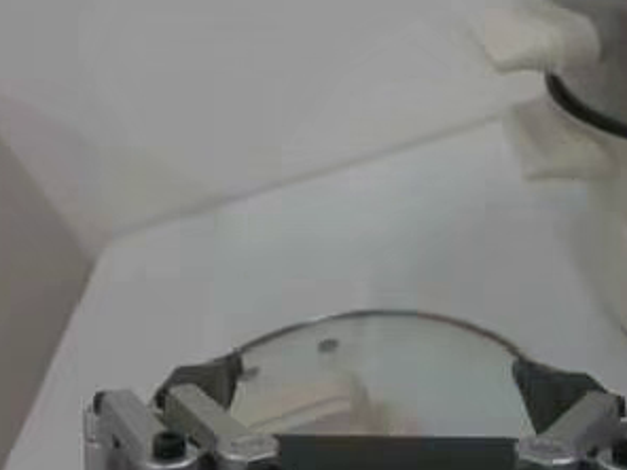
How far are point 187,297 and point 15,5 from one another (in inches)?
12.34

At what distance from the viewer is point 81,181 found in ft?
2.384

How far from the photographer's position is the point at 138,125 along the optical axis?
2.286ft

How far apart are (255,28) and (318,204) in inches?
6.90

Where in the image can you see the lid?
(310, 363)

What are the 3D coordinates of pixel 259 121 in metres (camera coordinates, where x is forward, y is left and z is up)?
(0.695, 0.053, 0.113)

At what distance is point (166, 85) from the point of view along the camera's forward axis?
67.7 cm

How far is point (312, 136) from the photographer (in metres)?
0.703

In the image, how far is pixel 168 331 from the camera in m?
0.557

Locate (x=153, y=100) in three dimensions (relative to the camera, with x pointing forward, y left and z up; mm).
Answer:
(684, 155, 132)

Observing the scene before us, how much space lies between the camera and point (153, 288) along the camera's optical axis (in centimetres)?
62.0

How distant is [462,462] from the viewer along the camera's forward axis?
0.157 meters

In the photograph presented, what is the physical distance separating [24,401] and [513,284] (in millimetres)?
642

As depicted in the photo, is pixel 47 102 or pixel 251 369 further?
pixel 47 102

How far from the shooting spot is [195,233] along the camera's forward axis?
68.7 centimetres

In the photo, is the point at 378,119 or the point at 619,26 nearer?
the point at 619,26

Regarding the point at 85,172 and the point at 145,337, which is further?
the point at 85,172

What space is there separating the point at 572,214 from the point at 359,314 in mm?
180
